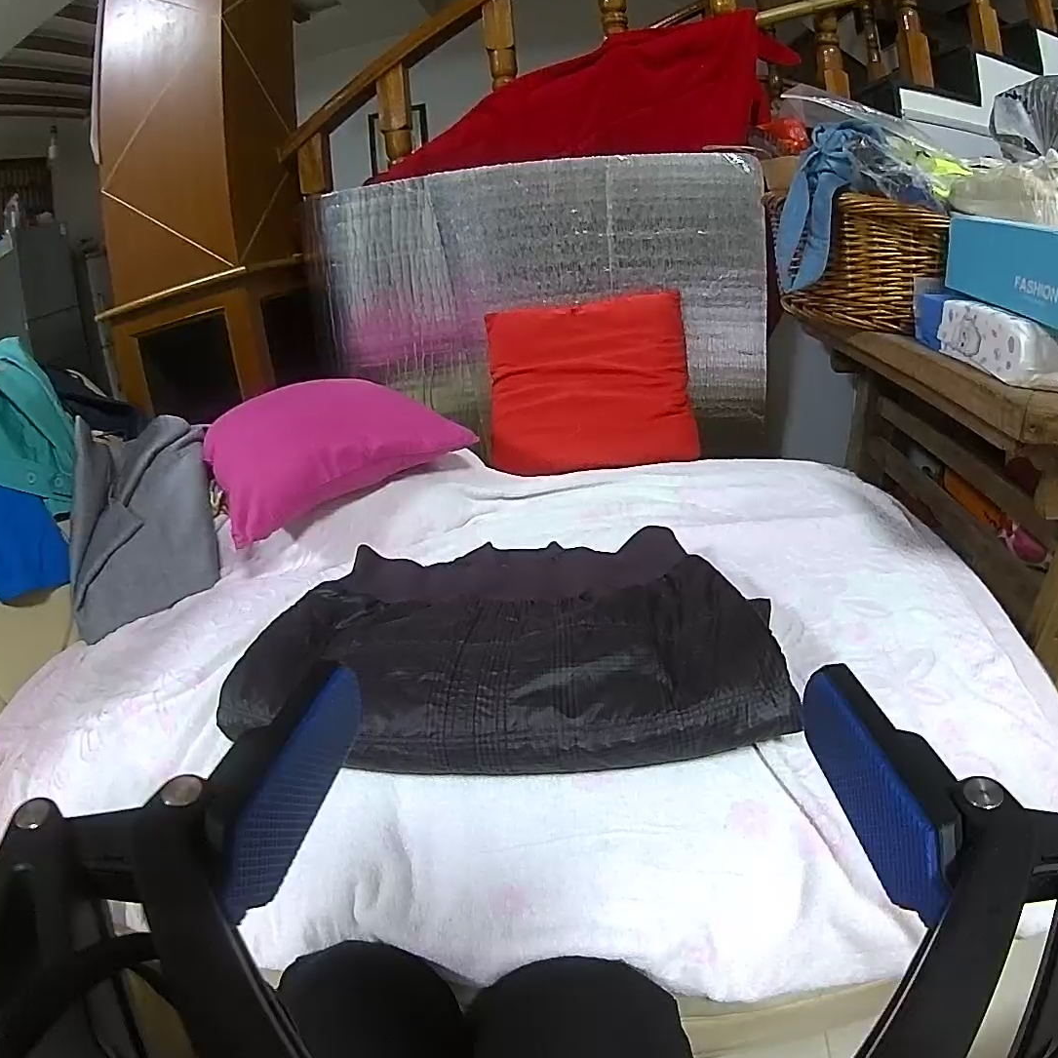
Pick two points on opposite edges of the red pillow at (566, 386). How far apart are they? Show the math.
True span ≈ 40.2 cm
Endpoints: (491, 394), (686, 374)
Span in pixels = √((686 - 491)² + (394 - 374)²) = 196 px
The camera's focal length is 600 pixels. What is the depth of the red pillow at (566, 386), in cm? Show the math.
Depth = focal length · true span / span in pixels = 600 · 40.2 / 196 = 123.1 cm
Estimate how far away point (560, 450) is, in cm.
112.7
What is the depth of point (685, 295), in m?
1.240
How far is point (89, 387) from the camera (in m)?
0.954
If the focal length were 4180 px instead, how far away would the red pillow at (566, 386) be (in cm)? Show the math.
Depth = focal length · true span / span in pixels = 4180 · 40.2 / 196 = 857.3 cm
